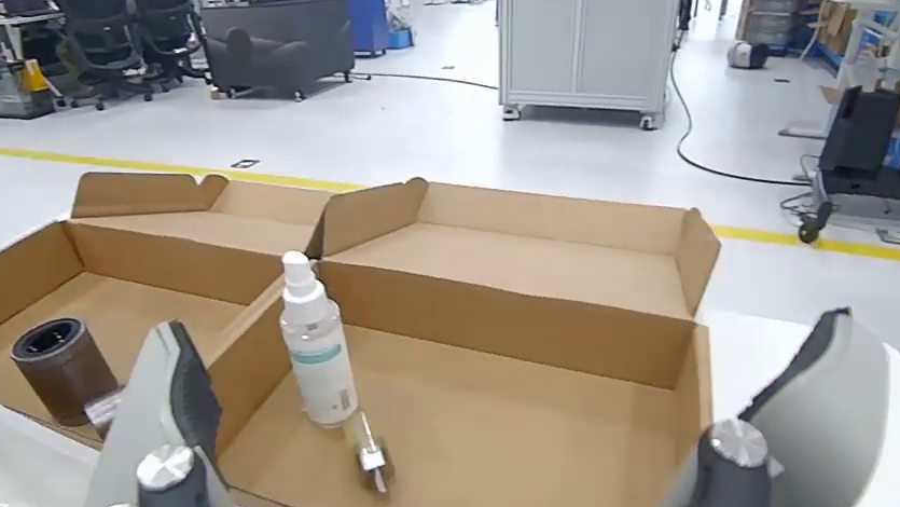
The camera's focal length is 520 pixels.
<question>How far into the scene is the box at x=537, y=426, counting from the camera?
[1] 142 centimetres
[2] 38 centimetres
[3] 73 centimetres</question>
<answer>[2]</answer>
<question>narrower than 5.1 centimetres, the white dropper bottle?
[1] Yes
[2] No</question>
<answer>[1]</answer>
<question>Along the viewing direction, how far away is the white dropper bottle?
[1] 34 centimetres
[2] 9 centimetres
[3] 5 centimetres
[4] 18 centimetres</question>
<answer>[1]</answer>
